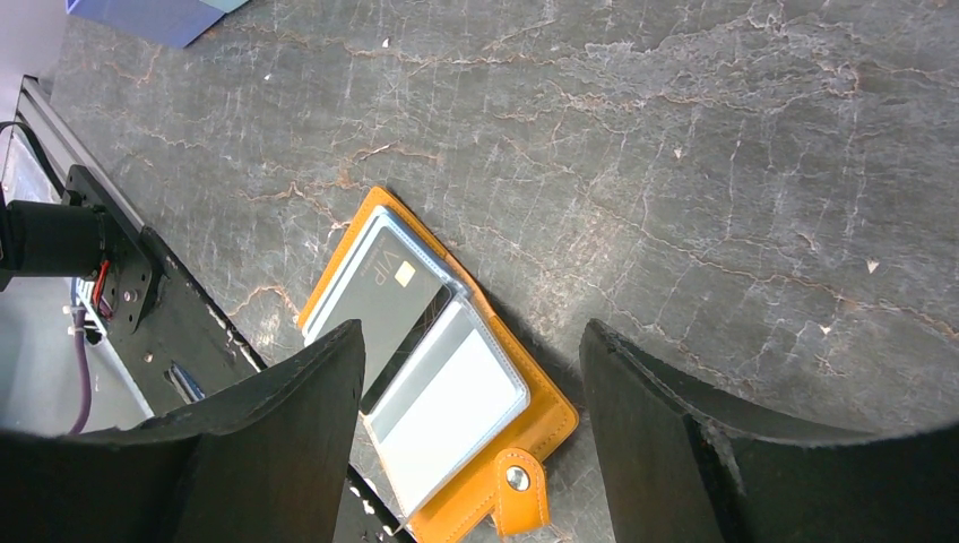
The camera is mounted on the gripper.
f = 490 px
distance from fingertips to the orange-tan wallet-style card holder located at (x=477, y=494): 95mm
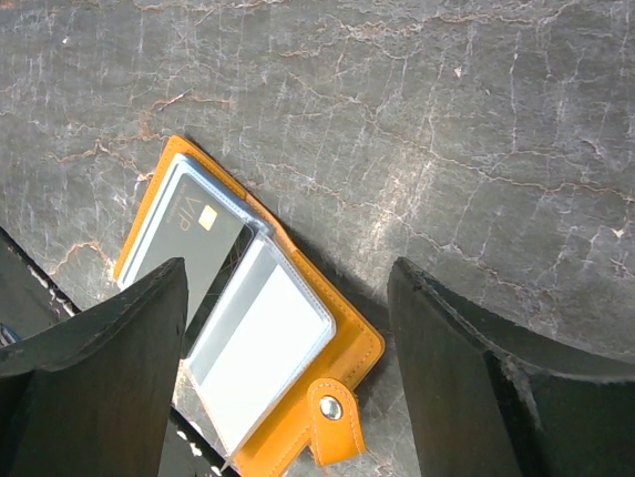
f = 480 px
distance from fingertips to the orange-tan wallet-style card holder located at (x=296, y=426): 93mm
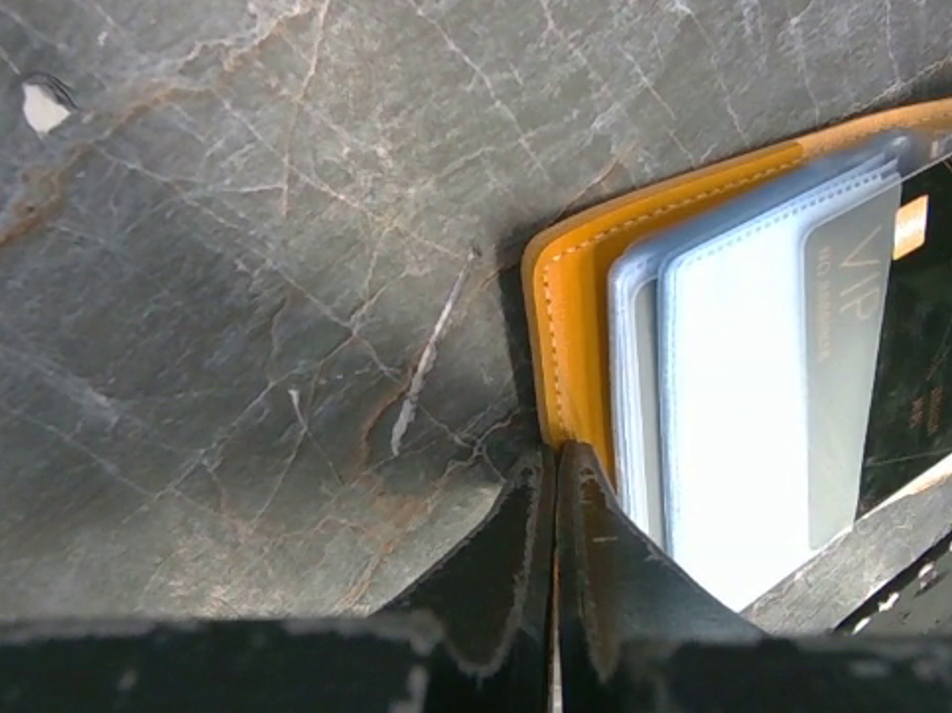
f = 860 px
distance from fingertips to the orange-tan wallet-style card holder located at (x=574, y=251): 40mm
